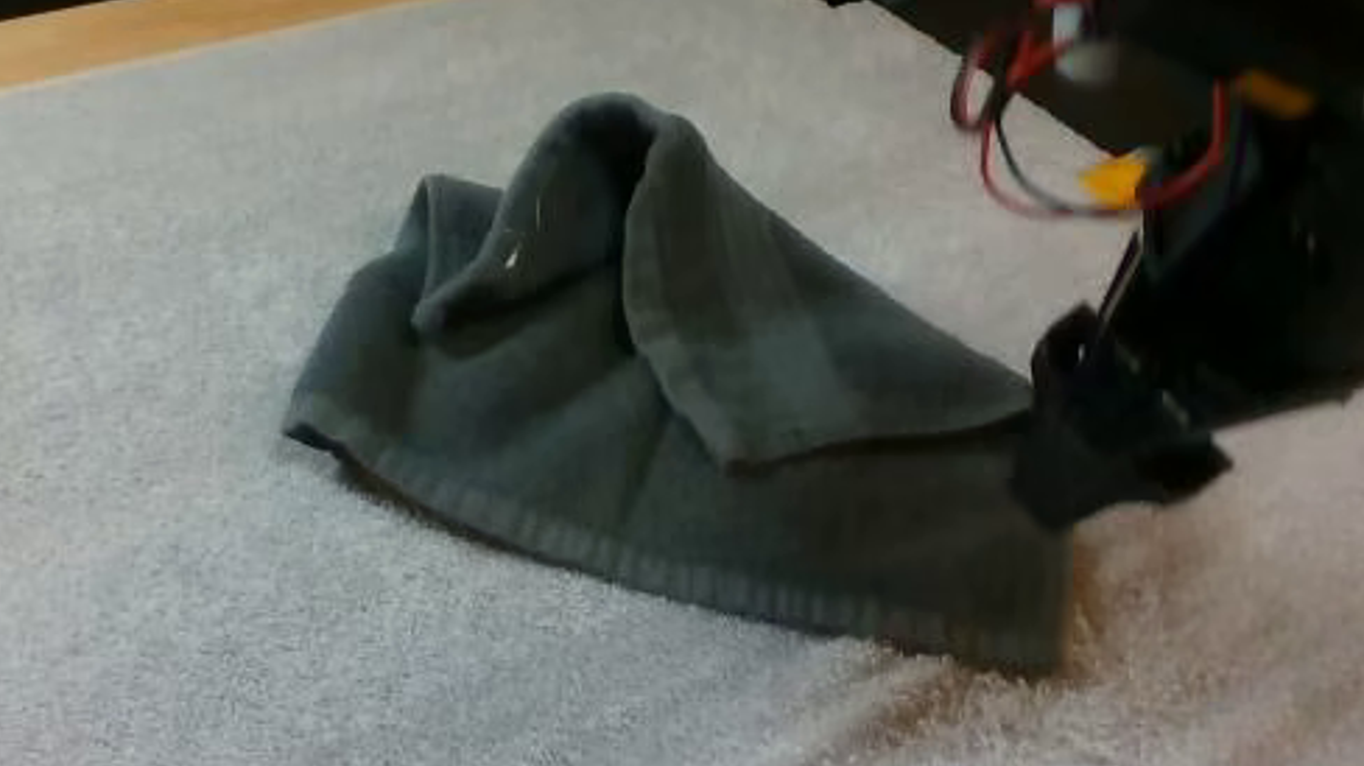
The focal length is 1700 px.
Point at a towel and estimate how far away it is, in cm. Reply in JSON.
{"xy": [599, 362], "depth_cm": 62.2}
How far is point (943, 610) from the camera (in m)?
0.556
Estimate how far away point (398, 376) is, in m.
0.601
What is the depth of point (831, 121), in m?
0.769
